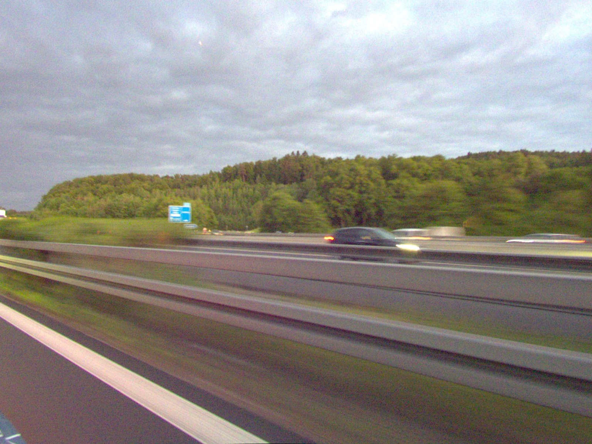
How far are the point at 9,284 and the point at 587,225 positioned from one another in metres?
52.4

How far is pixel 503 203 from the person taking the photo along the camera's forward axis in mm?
48698

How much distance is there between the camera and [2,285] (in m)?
8.50

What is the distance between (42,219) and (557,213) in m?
51.6

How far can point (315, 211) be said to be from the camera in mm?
71986

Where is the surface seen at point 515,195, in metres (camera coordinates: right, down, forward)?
(27.47, -3.18, 47.87)

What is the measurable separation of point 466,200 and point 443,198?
11.3ft

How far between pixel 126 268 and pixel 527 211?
53344mm

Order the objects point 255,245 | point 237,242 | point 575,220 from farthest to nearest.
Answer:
point 575,220, point 237,242, point 255,245

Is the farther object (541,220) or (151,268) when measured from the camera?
(541,220)

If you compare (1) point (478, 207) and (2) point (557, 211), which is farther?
(1) point (478, 207)

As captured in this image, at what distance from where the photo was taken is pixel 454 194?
5464 centimetres

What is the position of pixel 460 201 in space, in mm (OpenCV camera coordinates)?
(24061, -2892, 55616)

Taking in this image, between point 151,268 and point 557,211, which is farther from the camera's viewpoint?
point 557,211

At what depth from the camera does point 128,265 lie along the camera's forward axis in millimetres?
8382

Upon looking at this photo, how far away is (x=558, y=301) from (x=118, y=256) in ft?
18.7

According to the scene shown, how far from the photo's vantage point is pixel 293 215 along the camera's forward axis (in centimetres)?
7324

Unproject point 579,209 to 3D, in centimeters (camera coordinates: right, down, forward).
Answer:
(3283, -136, 4477)

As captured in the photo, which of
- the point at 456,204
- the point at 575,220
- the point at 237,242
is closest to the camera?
the point at 237,242

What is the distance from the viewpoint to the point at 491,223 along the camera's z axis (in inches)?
1953

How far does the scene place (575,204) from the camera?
45386 mm

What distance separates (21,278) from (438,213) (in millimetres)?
55329

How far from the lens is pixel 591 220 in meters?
44.6
